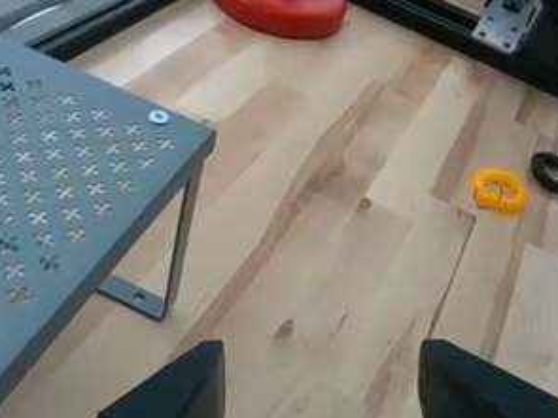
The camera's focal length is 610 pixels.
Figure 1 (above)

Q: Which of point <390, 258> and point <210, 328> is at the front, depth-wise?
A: Going with point <210, 328>.
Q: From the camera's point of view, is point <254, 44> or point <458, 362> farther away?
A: The more distant is point <254, 44>.
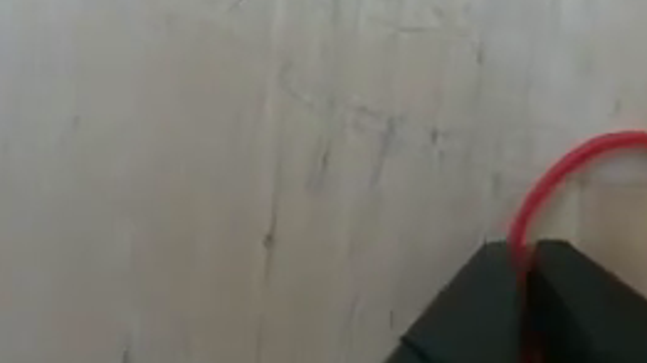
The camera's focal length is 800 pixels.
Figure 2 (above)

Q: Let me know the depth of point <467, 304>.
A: 83 mm from the camera.
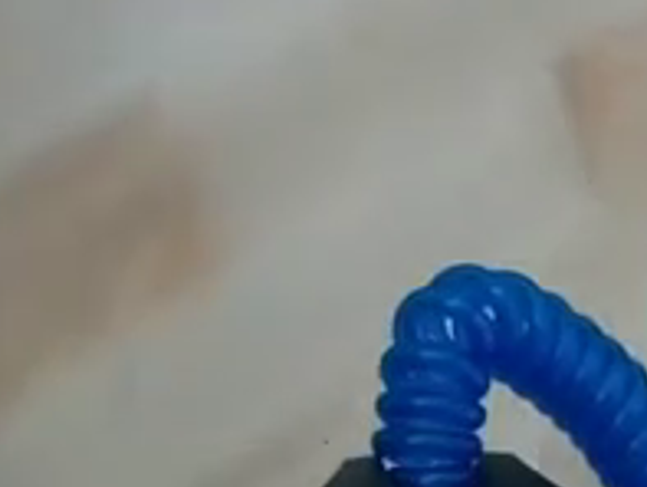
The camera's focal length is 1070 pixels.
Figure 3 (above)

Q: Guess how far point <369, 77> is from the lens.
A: Estimated at 248 mm.
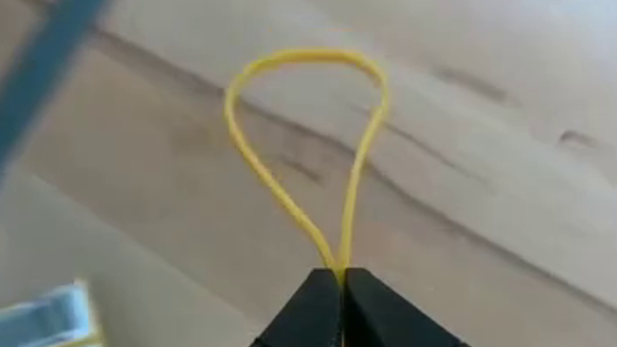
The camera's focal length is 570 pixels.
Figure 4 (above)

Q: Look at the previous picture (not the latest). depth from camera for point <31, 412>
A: It's roughly 233 mm from the lens.
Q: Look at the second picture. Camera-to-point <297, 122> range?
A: It's roughly 106 mm from the lens.
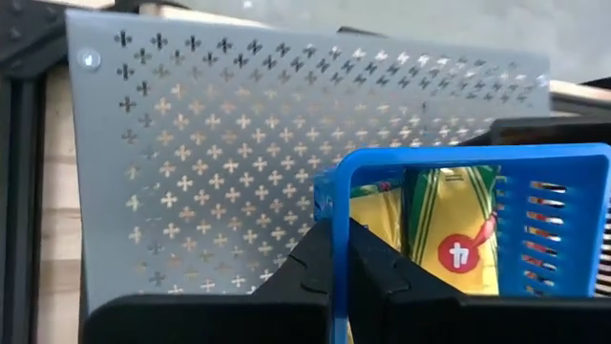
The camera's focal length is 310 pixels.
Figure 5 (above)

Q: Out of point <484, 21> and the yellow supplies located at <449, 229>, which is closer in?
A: The yellow supplies located at <449, 229> is nearer.
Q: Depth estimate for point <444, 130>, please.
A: Point <444, 130> sits about 202 mm away.
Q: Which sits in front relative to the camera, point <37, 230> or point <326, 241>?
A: I'd say point <326, 241>.
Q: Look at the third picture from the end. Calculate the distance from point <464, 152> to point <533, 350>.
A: I get 162 mm.
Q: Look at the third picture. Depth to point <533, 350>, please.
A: Point <533, 350> sits about 102 mm away.
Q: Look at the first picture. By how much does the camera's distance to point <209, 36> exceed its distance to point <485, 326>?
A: 192 mm behind.
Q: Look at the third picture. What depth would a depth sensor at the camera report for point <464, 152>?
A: 260 mm.
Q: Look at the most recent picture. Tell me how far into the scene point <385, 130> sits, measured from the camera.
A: Its depth is about 189 mm.
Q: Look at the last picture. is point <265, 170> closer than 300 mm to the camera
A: yes
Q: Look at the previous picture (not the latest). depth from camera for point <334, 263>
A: It's 172 mm away.
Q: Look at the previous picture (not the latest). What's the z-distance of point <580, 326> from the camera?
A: Close to 165 mm.
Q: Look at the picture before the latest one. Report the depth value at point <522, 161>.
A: I'd estimate 174 mm.
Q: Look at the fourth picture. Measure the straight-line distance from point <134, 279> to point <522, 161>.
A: It's about 123 mm.
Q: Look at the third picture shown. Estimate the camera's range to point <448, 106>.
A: Somewhere near 257 mm.
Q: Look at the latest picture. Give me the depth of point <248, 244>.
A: Approximately 166 mm.
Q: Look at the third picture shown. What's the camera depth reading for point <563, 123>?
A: I'd say 268 mm.
